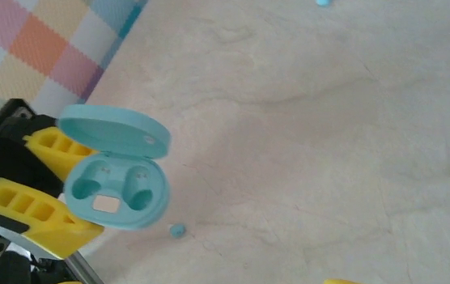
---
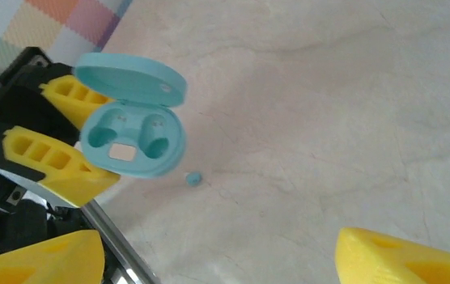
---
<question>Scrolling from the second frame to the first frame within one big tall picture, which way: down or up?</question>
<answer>up</answer>
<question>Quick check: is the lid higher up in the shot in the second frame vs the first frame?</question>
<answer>yes</answer>
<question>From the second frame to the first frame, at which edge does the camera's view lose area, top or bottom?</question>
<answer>bottom</answer>
